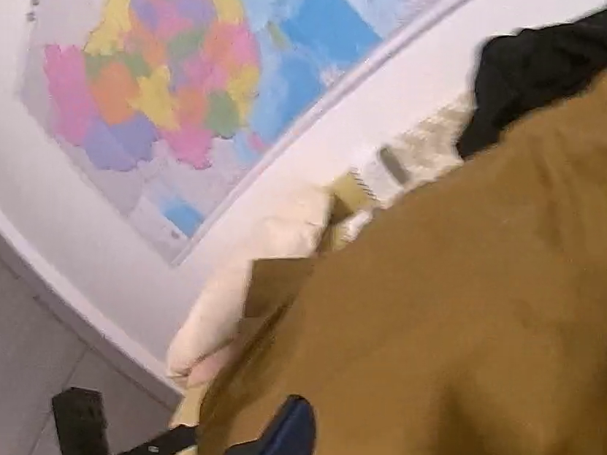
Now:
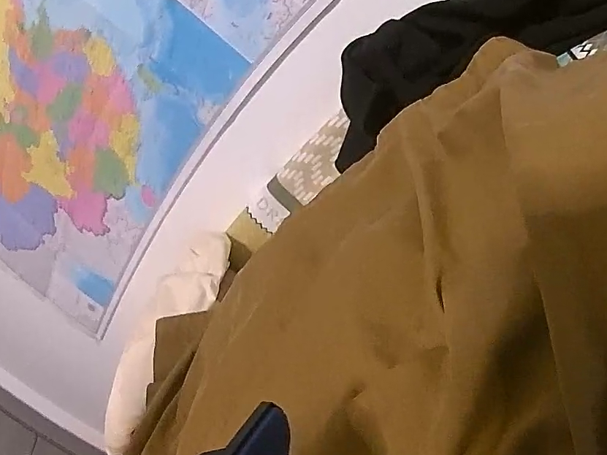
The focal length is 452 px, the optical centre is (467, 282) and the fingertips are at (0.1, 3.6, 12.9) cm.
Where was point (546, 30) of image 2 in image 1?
out of view
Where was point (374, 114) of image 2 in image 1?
[504, 113]
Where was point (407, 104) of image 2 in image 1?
[531, 108]
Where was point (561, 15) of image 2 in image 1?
out of view
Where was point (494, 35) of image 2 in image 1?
out of view
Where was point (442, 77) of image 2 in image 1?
[566, 91]
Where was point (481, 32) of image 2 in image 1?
out of view
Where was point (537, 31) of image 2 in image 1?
out of view
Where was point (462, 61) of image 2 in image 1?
[584, 80]
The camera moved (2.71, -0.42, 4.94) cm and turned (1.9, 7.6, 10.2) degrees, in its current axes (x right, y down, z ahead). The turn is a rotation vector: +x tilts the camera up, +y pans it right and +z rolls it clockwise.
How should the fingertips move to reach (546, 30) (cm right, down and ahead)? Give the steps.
Match in image 1: out of view, so can't triangulate
Estimated depth ≈ 27.1 cm
Right of the camera ≈ 5.4 cm
Down from the camera ≈ -17.2 cm
From the fingertips = (right, down, depth) − fingertips = (5.4, -17.2, 27.1) − (0.1, 3.6, 12.9) = (5.3, -20.8, 14.2) cm
Is that point where the fingertips would close? no
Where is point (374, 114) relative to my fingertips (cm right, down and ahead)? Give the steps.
Match in image 1: (504, 113)
Lens distortion: too large to triangulate
Estimated depth ≈ 31.7 cm
Right of the camera ≈ -6.9 cm
Down from the camera ≈ -12.6 cm
From the fingertips = (right, down, depth) − fingertips = (-6.9, -12.6, 31.7) − (0.1, 3.6, 12.9) = (-7.0, -16.2, 18.8) cm
Is that point where the fingertips would close? no
